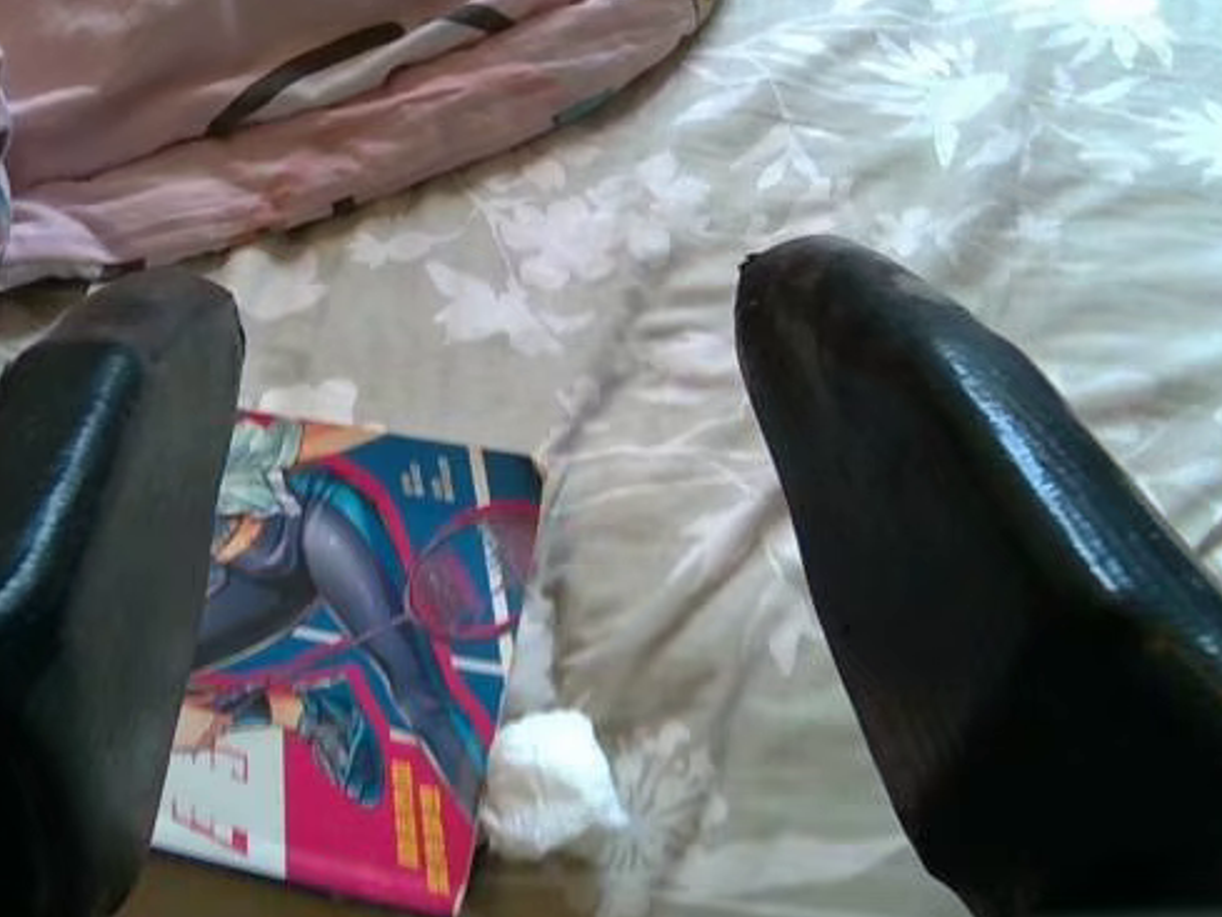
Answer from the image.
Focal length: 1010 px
The estimated width of the white tissue @ (548, 790) is 3.8 centimetres.
Of the blanket @ (21, 43) and the magazine @ (371, 548), the one with the larger depth is the blanket.
